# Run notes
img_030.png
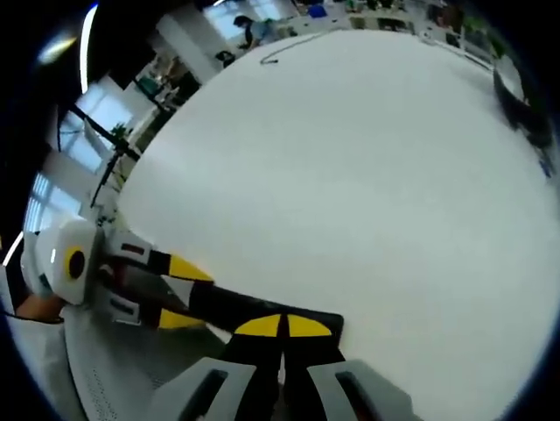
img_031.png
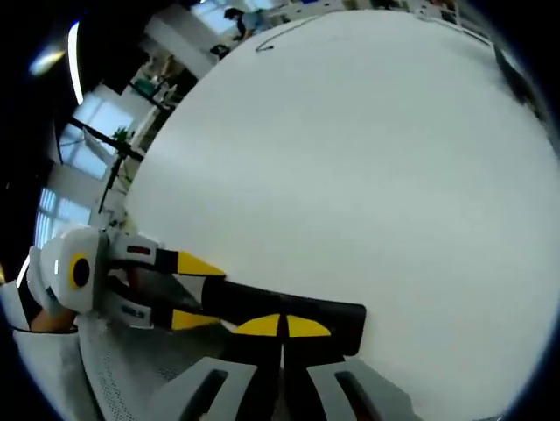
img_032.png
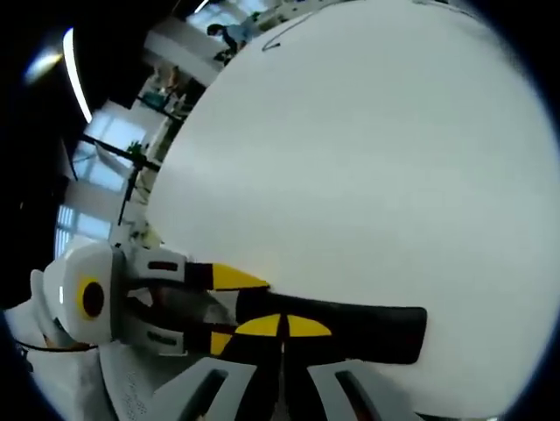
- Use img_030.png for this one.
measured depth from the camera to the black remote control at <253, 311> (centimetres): 13.6
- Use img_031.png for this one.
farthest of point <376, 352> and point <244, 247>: point <244, 247>
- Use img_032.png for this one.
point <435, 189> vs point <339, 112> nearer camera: point <435, 189>
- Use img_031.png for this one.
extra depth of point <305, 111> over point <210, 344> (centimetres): 3.9
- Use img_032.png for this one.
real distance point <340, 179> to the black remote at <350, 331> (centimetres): 11.6
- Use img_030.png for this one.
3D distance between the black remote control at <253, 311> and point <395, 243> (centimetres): 12.5
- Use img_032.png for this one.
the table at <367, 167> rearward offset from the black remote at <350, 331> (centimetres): 3.3
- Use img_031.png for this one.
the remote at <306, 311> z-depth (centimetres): 11.6
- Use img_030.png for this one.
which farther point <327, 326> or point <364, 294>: point <364, 294>
